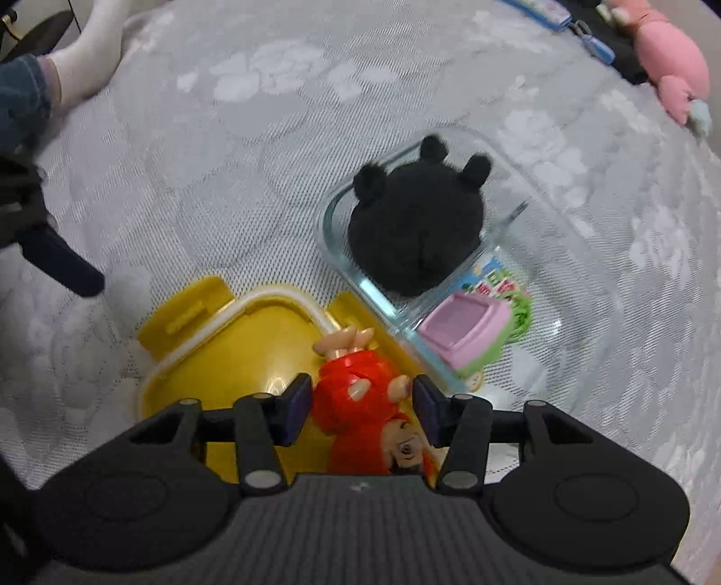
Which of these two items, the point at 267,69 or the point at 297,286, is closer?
the point at 297,286

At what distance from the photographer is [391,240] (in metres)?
0.17

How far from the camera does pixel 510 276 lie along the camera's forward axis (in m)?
0.22

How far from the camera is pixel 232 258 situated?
21.1cm

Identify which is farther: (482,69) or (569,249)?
(482,69)

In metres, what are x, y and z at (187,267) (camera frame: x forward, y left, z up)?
(0.205, 0.116, 0.023)

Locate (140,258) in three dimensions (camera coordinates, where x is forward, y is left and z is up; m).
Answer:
(0.199, 0.154, 0.030)

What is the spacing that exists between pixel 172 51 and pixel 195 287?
0.32 metres

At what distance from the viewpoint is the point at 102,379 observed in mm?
175

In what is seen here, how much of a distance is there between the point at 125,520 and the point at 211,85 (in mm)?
340

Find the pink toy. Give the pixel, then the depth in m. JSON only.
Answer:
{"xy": [464, 331], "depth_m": 0.170}

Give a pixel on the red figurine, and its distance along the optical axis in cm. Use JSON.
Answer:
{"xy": [361, 396], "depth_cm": 14.7}

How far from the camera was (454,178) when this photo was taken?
173 millimetres

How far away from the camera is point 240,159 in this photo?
23.1 cm

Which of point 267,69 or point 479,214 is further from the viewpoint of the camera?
point 267,69

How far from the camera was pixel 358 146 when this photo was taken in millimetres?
248

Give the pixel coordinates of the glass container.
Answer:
(563, 288)

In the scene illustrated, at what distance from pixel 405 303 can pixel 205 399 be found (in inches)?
5.17

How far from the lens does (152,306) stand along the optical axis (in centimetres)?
19.4

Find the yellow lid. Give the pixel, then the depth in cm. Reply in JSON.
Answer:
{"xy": [225, 342], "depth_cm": 19.0}

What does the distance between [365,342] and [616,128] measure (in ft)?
1.64
